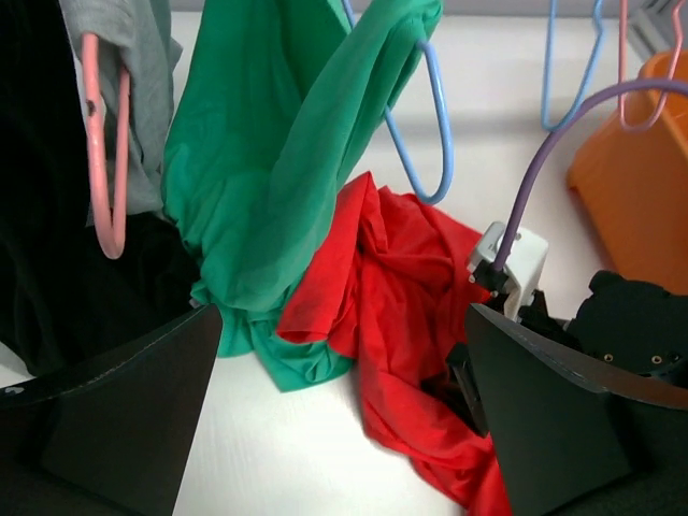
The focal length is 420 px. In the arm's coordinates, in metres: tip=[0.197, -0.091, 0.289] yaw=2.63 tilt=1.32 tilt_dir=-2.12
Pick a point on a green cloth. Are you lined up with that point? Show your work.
Green cloth: at (287, 94)
Spot straight below the gripper: (302, 404)
Error right in the picture ≈ -0.030 m
Error up in the picture ≈ 0.218 m
Picture right, in the arm's axes = (cos(yaw), sin(yaw)) = (cos(2.63), sin(2.63)) = (-0.872, 0.490)
Picture up, in the arm's axes = (-sin(yaw), cos(yaw)) = (-0.490, -0.872)
Move = error right * picture right + error up * picture up = -0.030 * (-0.872, 0.490) + 0.218 * (-0.490, -0.872) = (-0.081, -0.205) m
Goal = tip + move = (0.197, -0.091) + (-0.081, -0.205) = (0.116, -0.296) m
Distance to move = sqrt((-0.081)^2 + (-0.205)^2) = 0.220 m
Lined up (within 0.02 m)? 0.220 >= 0.02, so no
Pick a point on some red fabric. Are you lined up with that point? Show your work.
Red fabric: at (385, 290)
Spot straight below the gripper: (302, 404)
Error right in the picture ≈ 0.071 m
Error up in the picture ≈ 0.097 m
Picture right, in the arm's axes = (cos(yaw), sin(yaw)) = (cos(2.63), sin(2.63)) = (-0.872, 0.490)
Picture up, in the arm's axes = (-sin(yaw), cos(yaw)) = (-0.490, -0.872)
Move = error right * picture right + error up * picture up = 0.071 * (-0.872, 0.490) + 0.097 * (-0.490, -0.872) = (-0.109, -0.050) m
Goal = tip + move = (0.197, -0.091) + (-0.109, -0.050) = (0.088, -0.141) m
Distance to move = sqrt((-0.109)^2 + (-0.050)^2) = 0.120 m
Lined up (within 0.02 m)? 0.120 >= 0.02, so no
